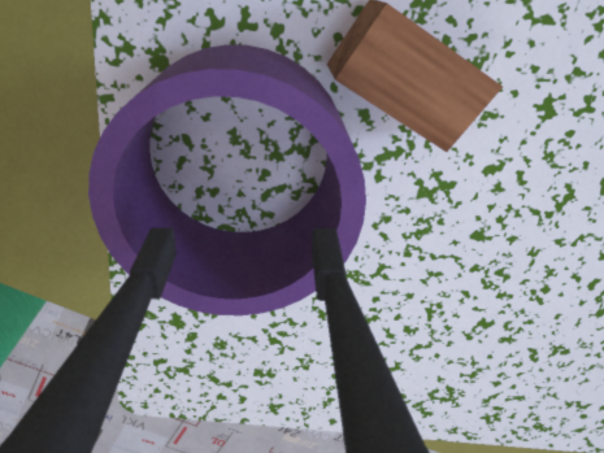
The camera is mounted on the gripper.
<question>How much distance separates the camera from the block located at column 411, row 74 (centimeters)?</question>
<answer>about 14.8 cm</answer>
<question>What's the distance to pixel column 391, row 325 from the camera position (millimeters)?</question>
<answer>about 242 mm</answer>
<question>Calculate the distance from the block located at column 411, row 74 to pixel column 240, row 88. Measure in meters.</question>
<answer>about 0.058 m</answer>
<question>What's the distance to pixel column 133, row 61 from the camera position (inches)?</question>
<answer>about 6.6 in</answer>
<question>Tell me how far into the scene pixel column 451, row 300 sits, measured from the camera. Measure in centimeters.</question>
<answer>about 23.5 cm</answer>
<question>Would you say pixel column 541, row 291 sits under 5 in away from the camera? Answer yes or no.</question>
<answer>no</answer>
